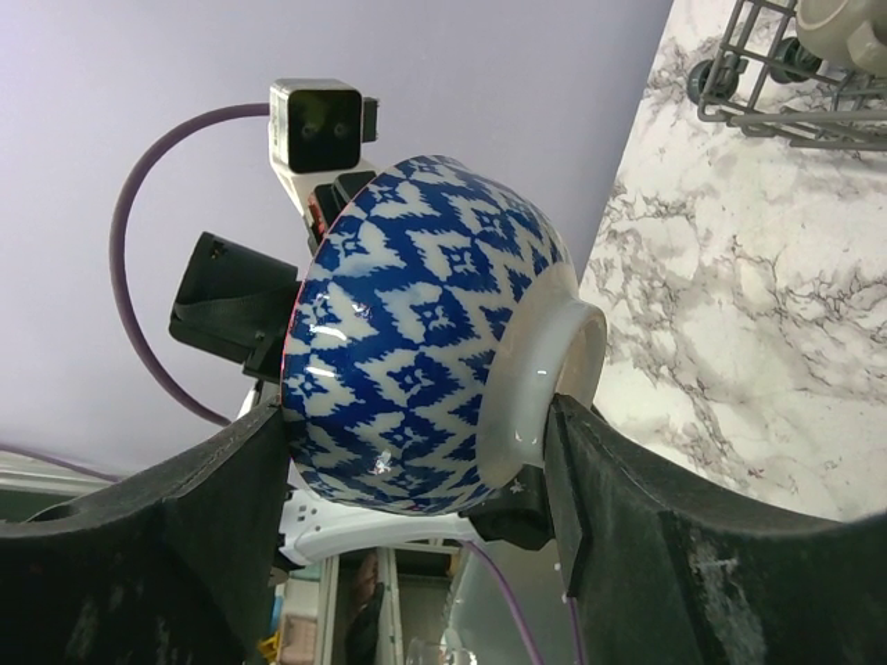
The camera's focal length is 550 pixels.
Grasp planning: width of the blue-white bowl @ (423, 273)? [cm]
7 centimeters

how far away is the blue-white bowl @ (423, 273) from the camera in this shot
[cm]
13 centimeters

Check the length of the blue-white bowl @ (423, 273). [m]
0.10 meters

